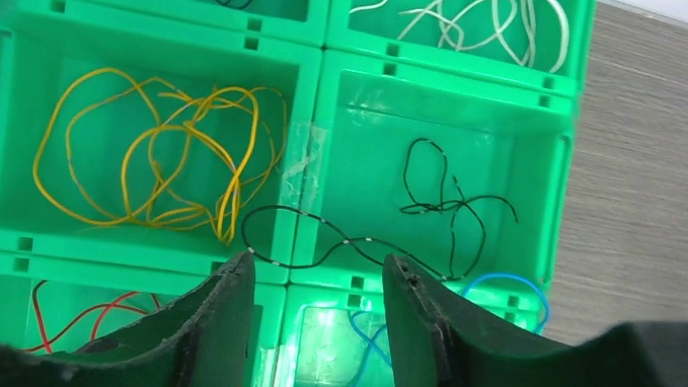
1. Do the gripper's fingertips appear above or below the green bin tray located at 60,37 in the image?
below
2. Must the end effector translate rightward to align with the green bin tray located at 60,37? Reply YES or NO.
NO
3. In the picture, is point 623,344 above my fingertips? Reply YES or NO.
NO
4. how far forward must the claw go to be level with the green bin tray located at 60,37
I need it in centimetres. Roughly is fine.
13
